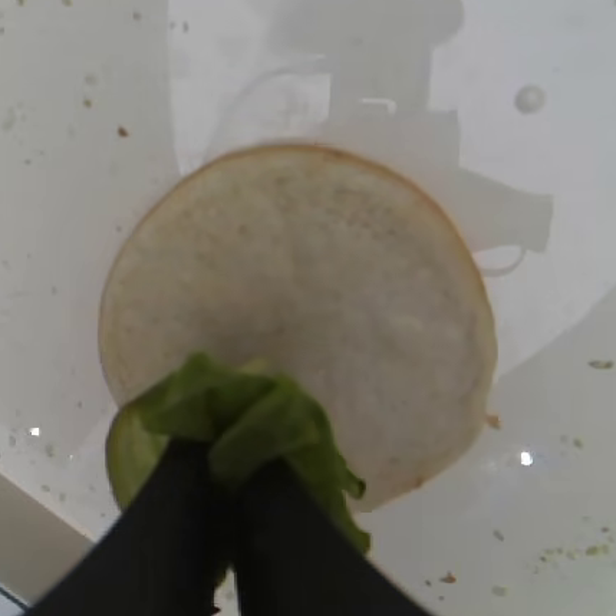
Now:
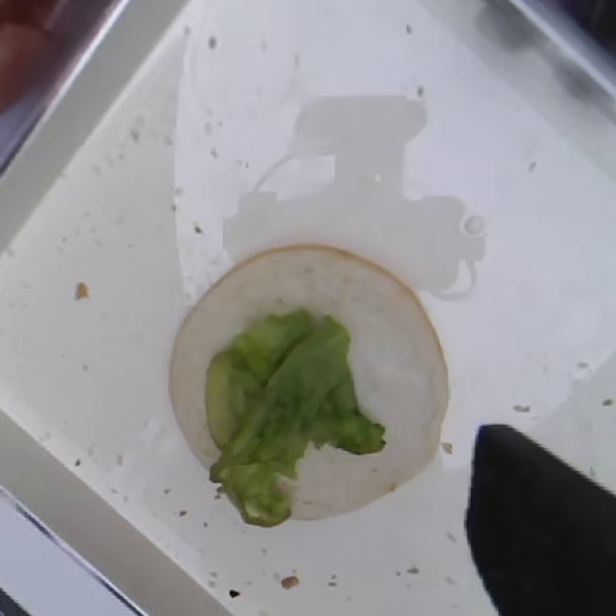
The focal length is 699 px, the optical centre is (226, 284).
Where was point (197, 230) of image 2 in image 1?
[121, 133]
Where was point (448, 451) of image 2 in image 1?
[495, 426]
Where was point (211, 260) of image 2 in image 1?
[146, 175]
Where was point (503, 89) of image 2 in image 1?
out of view
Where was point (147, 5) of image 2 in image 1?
out of view
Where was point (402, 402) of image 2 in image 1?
[428, 367]
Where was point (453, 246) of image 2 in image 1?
[500, 132]
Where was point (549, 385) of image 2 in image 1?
out of view
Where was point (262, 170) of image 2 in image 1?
[207, 32]
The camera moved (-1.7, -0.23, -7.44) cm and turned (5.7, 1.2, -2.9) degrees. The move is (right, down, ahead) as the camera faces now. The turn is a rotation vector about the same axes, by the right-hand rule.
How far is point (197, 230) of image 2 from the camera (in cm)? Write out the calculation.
In image 1: (121, 133)
Lens distortion: small
Corrected for the turn = (121, 133) rotated by (-5.7, -1.2, 2.9) degrees = (114, 199)
Disparity in x = 114 − 197 = -83 px
Pixels from centre = 114 − 226 = -112 px
Depth = (focal length × move right − pixels from centre × move ahead) ÷ disparity = (699 × (-1.7) − (-112) × (-7.44)) ÷ (-83) = (-1188.3 − 833.28) ÷ (-83) = -2021.58 ÷ (-83) = 24.4 cm
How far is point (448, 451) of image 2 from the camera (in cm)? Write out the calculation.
In image 1: (495, 426)
Lens distortion: small
Corrected for the turn = (495, 426) rotated by (-5.7, -1.2, 2.9) degrees = (476, 512)
Disparity in y = 512 − 451 = 61 px
Pixels from centre = 512 − 284 = 228 px
Depth = (focal length × move down − pixels from centre × move ahead) ÷ disparity = (699 × (-0.23) − 228 × (-7.44)) ÷ 61 = (-160.77 − (-1696.32)) ÷ 61 = 1535.55 ÷ 61 = 25.2 cm
